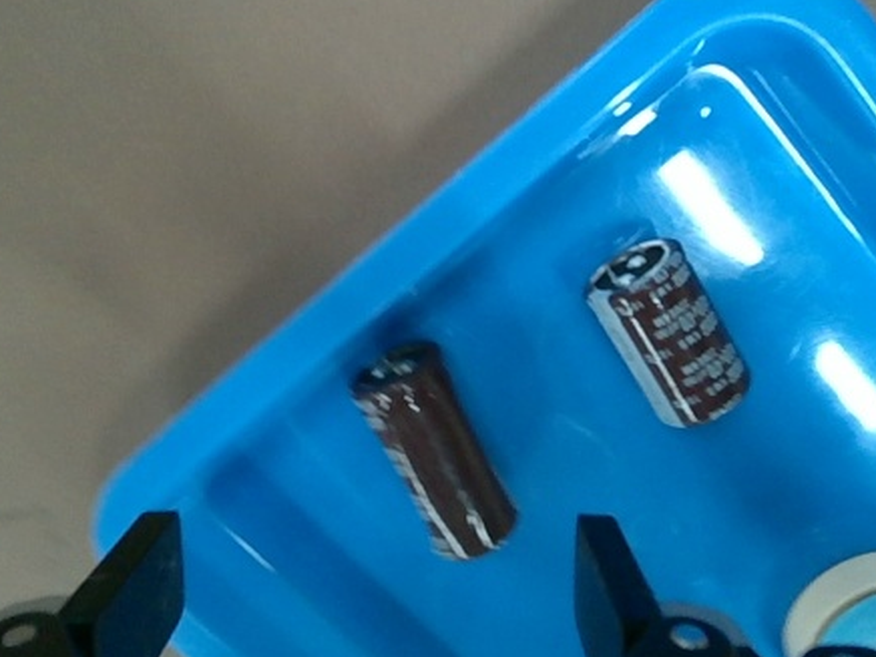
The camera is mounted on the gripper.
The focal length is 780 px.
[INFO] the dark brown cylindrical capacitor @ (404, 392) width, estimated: 2.4 centimeters
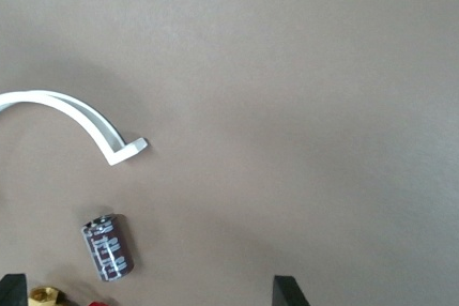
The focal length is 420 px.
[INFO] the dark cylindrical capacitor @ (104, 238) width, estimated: 2.8 centimeters
